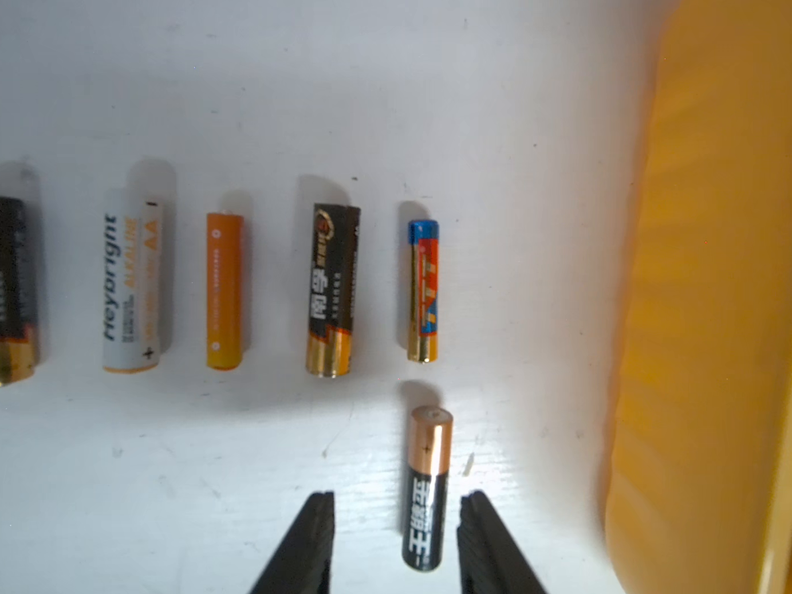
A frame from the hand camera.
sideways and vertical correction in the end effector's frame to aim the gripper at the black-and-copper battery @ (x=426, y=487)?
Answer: Right by 0.8 centimeters, down by 2.0 centimeters.
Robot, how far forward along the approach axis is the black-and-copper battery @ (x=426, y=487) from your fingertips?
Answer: About 2.1 centimeters.
